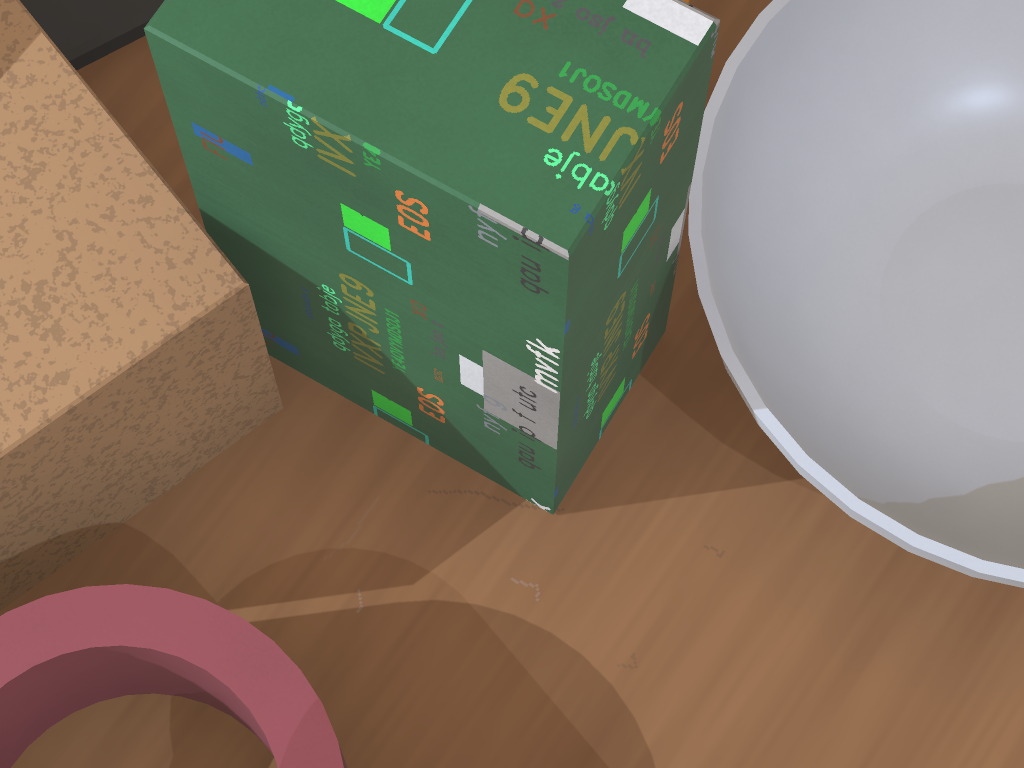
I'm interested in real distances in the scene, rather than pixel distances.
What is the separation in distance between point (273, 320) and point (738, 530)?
126 millimetres

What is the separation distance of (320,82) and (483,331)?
2.84 inches

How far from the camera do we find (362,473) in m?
0.555

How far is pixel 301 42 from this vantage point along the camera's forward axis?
1.370 feet

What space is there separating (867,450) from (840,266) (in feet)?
0.174

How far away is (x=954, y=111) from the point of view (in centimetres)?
57.9

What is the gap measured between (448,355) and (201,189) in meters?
0.065

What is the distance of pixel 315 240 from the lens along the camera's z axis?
0.470m

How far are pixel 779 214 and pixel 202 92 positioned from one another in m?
0.181

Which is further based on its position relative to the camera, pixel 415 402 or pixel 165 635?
pixel 415 402

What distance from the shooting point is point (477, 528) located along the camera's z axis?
550mm

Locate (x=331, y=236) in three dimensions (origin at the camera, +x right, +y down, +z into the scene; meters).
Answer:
(-0.038, -0.031, 0.463)

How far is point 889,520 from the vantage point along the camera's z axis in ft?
1.607

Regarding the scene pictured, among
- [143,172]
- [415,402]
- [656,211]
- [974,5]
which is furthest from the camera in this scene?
[974,5]

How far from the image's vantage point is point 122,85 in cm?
59.3

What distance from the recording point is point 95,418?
48.8 cm

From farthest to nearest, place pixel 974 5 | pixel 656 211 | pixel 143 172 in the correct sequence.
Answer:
pixel 974 5 > pixel 143 172 > pixel 656 211

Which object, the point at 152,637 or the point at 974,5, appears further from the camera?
the point at 974,5

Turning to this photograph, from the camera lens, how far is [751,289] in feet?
1.793

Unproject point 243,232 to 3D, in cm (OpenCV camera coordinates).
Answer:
(-5.9, -3.4, 49.2)

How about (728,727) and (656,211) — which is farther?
(728,727)

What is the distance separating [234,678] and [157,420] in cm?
6.5

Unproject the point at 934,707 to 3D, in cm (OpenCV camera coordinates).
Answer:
(10.2, 7.8, 53.4)
